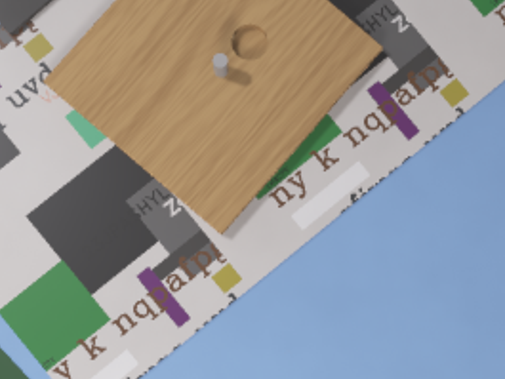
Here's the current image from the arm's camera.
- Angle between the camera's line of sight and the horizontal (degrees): 82 degrees
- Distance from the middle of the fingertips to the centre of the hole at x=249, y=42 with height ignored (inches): 7 inches
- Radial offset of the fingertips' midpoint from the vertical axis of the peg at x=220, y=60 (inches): 7 inches
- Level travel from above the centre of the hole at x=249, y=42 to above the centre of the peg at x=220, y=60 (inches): 1 inch
